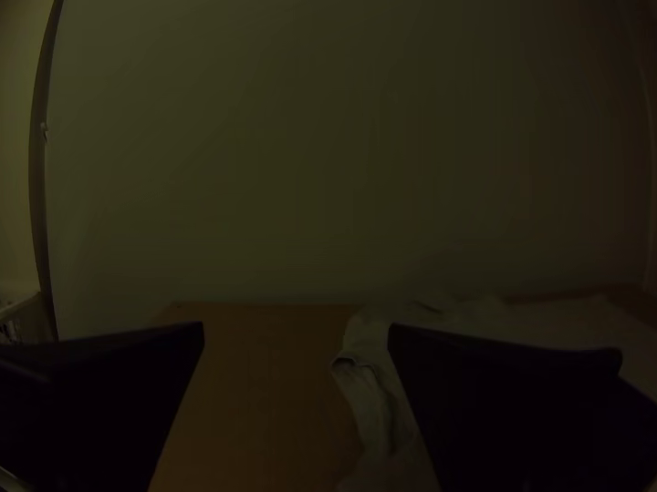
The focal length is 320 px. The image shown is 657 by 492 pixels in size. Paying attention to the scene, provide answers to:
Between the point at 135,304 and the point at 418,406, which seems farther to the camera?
the point at 135,304

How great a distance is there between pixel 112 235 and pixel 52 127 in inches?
12.74

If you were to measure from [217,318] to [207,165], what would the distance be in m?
0.27

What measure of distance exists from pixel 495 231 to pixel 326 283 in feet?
1.23

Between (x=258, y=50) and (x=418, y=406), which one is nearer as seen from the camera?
(x=418, y=406)

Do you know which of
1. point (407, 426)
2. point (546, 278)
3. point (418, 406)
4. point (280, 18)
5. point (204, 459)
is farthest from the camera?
point (546, 278)

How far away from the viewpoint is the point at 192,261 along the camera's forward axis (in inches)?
22.07

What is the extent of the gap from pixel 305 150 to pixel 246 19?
0.30 metres

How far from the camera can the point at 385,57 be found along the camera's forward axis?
51.9 centimetres

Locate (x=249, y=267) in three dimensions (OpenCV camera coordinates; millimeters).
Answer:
(-146, 40, 573)

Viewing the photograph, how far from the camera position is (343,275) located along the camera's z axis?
1.940 feet

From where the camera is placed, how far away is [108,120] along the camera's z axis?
489 mm

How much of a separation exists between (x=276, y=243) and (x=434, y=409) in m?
0.51

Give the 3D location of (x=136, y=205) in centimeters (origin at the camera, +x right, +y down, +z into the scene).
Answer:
(-37.0, -8.1, 52.9)

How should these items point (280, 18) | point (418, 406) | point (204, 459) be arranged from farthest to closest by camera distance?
point (280, 18) > point (204, 459) > point (418, 406)

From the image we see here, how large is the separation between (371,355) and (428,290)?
28.7cm

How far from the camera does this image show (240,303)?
0.54 m

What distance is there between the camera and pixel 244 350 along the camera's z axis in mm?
380

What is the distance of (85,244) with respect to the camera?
53.3 cm

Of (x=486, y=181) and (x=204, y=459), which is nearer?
(x=204, y=459)

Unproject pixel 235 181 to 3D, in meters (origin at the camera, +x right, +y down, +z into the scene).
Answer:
(-0.164, -0.116, 0.540)

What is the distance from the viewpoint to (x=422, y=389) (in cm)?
8.1

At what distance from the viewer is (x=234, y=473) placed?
183mm
